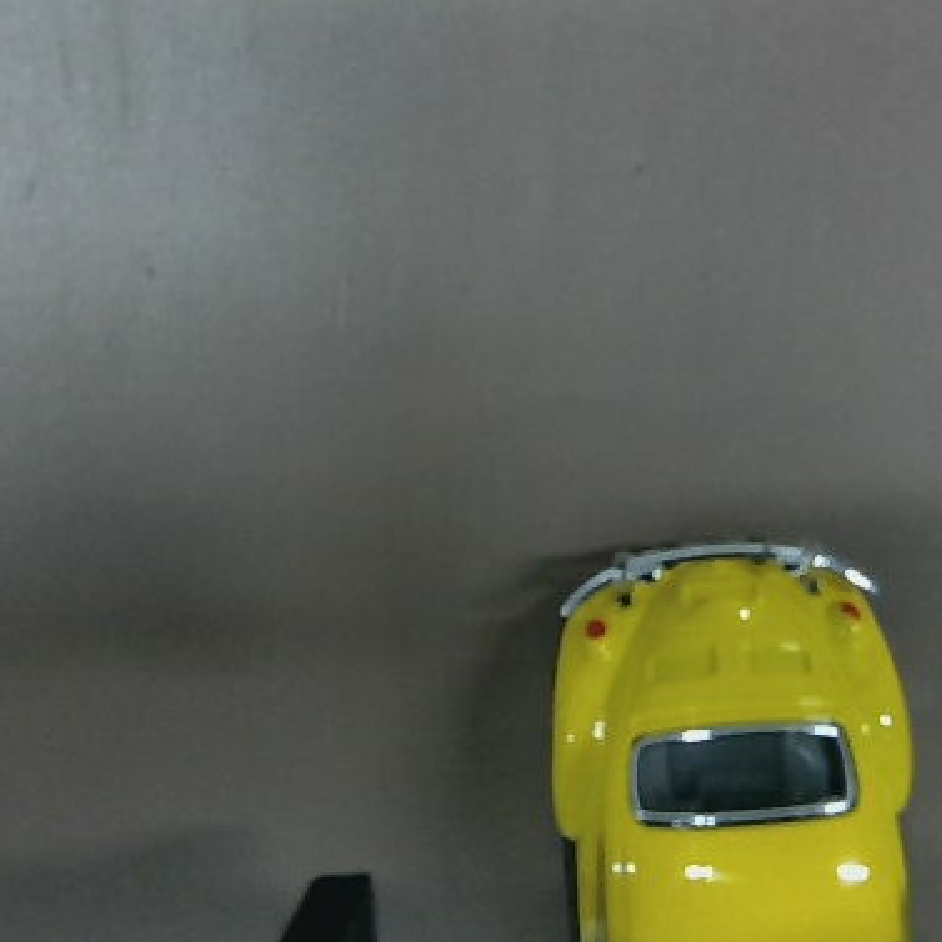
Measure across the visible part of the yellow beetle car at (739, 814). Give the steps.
Physical size ≈ 4.2 cm
Edges: (555, 814), (900, 814)
Size in pixels = 900 - 555 = 345 px
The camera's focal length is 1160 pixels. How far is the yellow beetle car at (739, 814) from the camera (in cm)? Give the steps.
Depth = focal length * physical size / size in pixels = 1160 * 4.2 / 345 = 14.1 cm
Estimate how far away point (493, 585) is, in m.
0.166
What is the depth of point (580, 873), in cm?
14.7
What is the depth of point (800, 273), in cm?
16.0
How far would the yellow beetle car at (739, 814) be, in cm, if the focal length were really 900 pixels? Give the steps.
Depth = focal length * physical size / size in pixels = 900 * 4.2 / 345 = 11.0 cm
